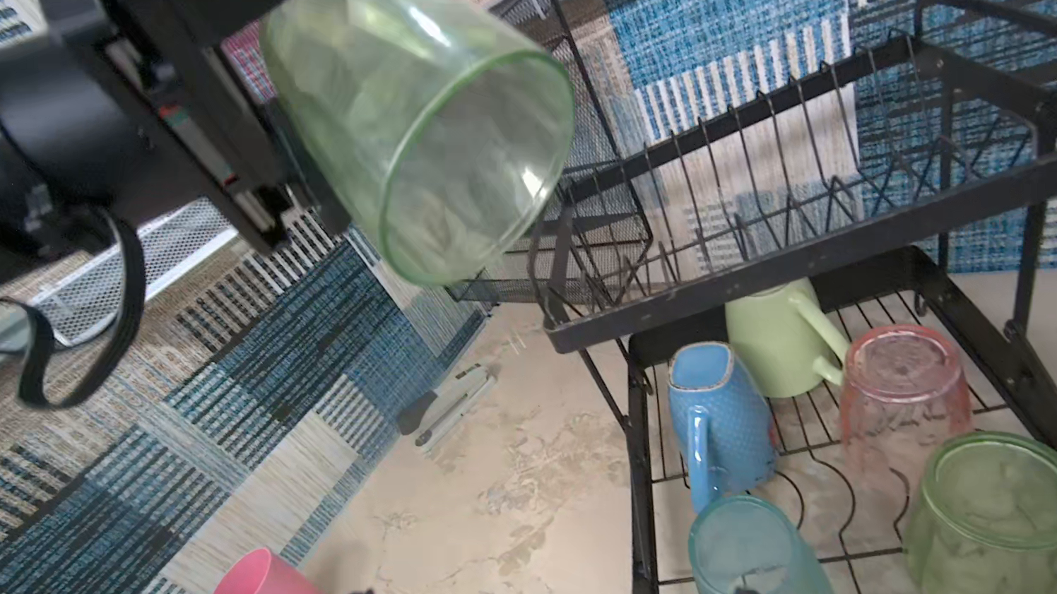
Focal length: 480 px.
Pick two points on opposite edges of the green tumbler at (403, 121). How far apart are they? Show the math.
Physical size ~ 7.9 cm
Opposite edges: (324, 174), (529, 40)
Apparent size = sqrt((529 - 324)**2 + (174 - 40)**2) = 245 px
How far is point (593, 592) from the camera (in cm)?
43.3
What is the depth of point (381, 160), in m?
0.142
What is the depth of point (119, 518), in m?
0.570
